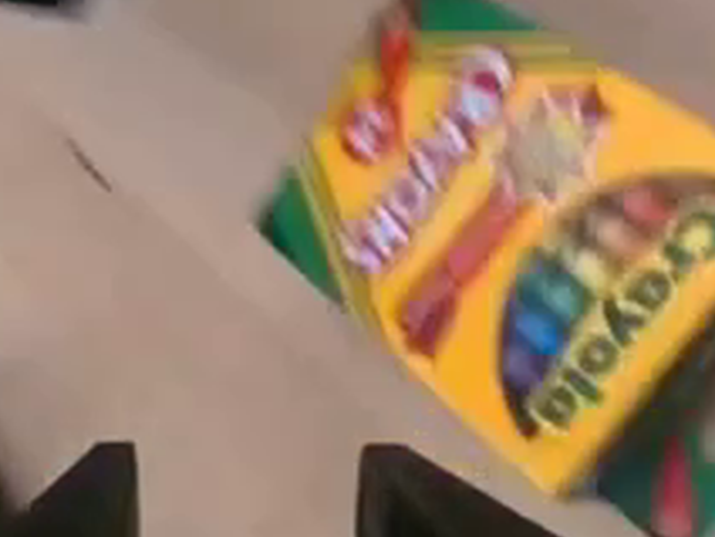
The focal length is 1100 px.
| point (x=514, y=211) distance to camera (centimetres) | 22.7 |
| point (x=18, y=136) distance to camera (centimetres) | 35.9 |
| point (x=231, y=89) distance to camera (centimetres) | 31.0 |
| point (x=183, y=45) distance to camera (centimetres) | 32.2 |
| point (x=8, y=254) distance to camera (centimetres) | 35.4 |
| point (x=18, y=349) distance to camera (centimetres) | 34.5 |
